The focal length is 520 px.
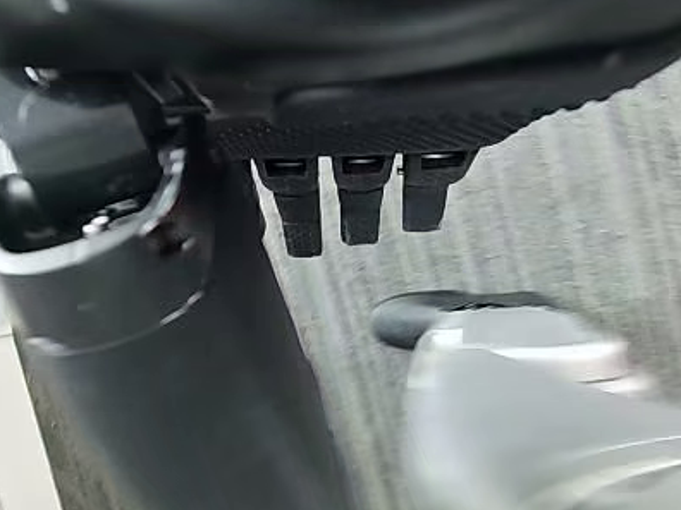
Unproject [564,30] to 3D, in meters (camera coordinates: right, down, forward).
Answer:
(0.021, -0.021, 0.052)

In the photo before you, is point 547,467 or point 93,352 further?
point 547,467

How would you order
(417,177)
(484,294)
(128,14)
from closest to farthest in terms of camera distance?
(128,14) < (417,177) < (484,294)

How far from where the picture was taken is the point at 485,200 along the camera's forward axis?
59.1cm

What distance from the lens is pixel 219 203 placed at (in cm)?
6.2

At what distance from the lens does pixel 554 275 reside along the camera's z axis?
581 mm

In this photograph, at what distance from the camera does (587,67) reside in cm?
5.6

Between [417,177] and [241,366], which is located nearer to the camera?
[241,366]

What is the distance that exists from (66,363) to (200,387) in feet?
0.054

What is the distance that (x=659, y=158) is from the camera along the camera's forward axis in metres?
0.563

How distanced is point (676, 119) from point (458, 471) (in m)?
0.516

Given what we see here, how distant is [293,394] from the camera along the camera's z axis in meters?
0.075

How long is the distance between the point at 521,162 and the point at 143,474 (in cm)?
57.6

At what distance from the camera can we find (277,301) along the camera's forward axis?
7.4cm

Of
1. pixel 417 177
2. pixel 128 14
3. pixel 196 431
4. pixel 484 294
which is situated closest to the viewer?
pixel 128 14

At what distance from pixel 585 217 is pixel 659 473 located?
1.499 feet

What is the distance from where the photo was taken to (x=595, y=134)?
572mm

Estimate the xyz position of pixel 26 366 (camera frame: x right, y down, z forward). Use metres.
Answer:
(-0.459, 0.164, 0.717)

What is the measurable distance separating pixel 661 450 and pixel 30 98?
190 millimetres

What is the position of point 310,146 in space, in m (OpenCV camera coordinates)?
(-0.004, -0.014, 0.070)

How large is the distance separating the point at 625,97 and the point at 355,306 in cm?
35.2

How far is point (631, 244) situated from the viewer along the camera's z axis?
568 millimetres
